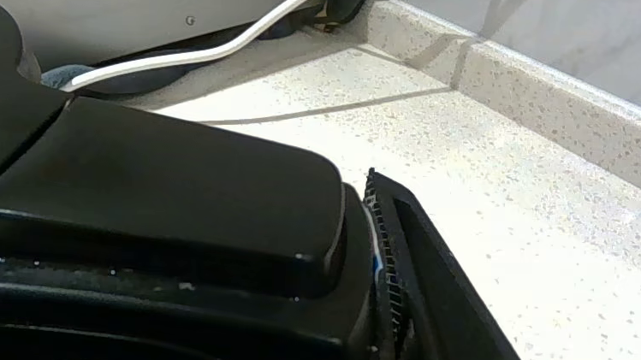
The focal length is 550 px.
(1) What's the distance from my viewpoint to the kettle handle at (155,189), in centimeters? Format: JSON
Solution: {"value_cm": 7.4}
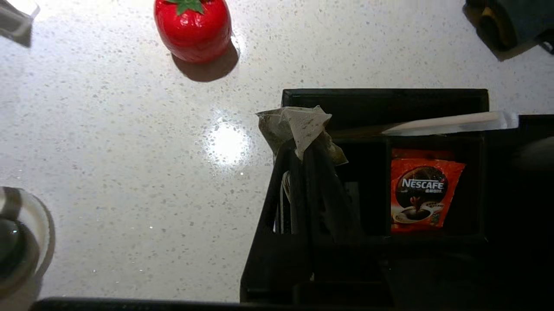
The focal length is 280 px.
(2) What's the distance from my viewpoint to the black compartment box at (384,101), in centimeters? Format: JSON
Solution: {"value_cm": 21.7}
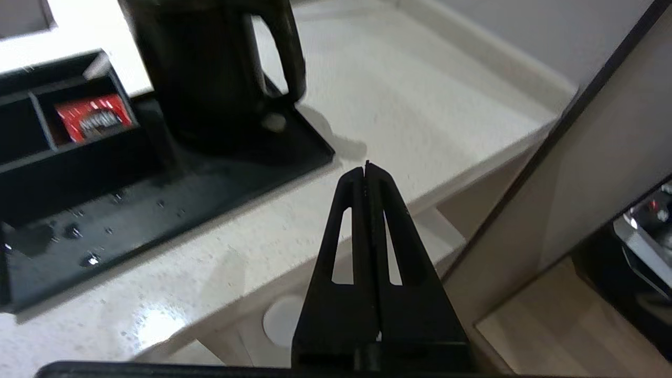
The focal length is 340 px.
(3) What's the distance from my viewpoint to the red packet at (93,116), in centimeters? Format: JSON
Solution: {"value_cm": 38.1}
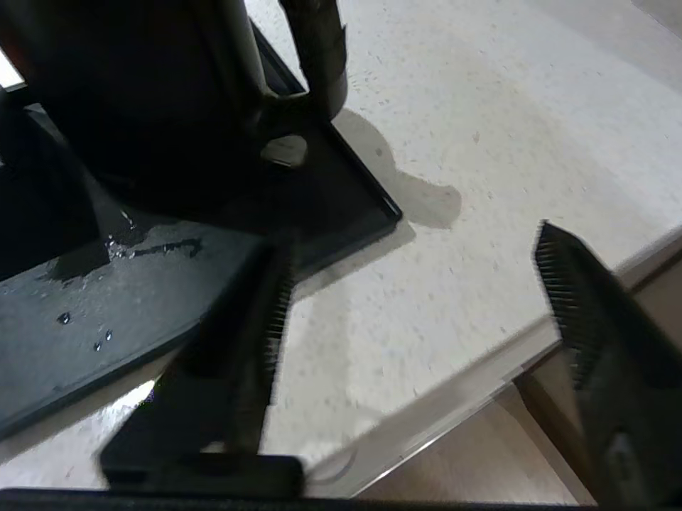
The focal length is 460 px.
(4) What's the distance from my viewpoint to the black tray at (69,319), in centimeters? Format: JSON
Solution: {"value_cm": 27.9}
